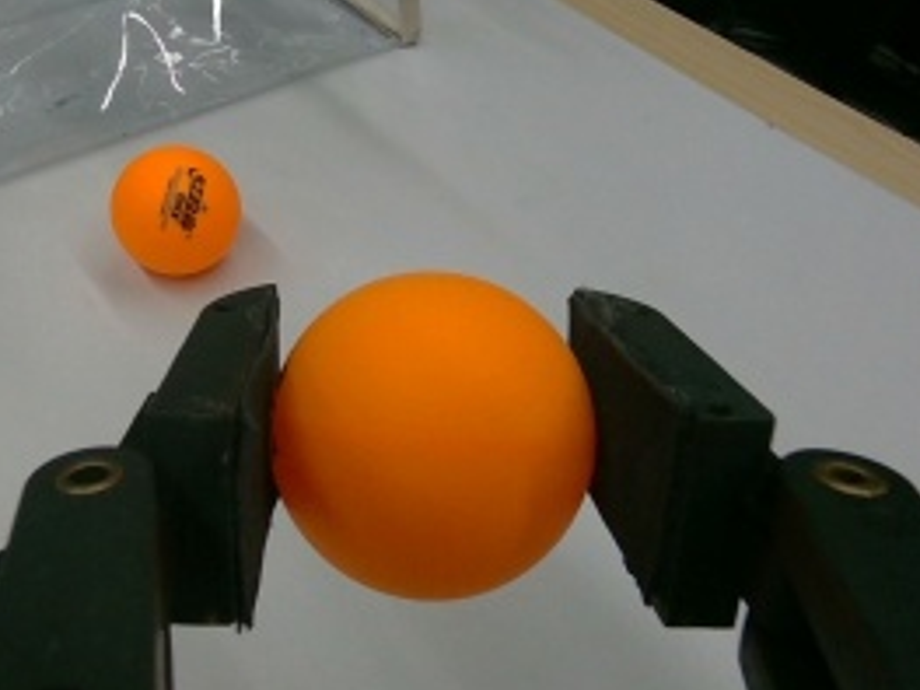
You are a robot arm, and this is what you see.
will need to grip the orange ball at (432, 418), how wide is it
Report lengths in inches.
1.4 inches or so.
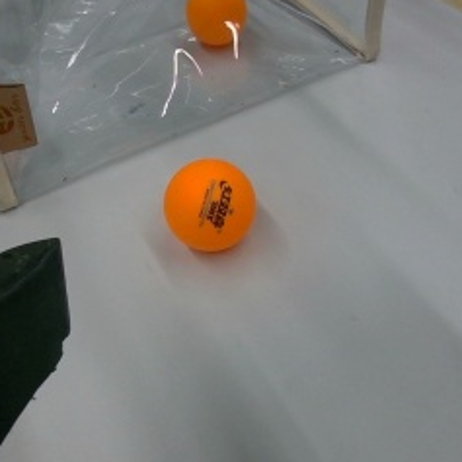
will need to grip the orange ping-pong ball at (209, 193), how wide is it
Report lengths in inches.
1.5 inches or so.
